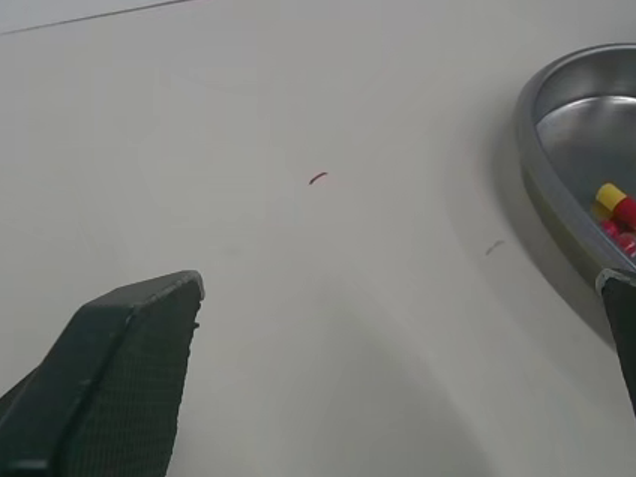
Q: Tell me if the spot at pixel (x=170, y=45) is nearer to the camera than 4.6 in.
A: Nope
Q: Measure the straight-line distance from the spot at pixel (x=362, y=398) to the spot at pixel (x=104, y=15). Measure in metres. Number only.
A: 0.219
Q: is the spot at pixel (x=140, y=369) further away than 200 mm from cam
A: Nope
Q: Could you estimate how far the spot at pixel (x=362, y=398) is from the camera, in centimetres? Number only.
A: 14.8
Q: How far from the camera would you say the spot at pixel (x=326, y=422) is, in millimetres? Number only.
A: 144
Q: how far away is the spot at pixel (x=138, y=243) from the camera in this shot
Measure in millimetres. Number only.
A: 182
